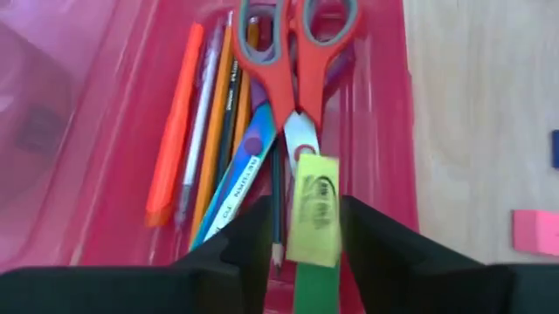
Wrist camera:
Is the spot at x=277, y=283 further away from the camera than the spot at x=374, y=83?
no
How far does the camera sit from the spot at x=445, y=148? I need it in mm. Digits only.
152
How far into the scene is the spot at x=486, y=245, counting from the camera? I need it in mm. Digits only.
134
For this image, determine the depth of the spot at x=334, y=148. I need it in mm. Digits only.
159
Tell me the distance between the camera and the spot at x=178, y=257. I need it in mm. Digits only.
148
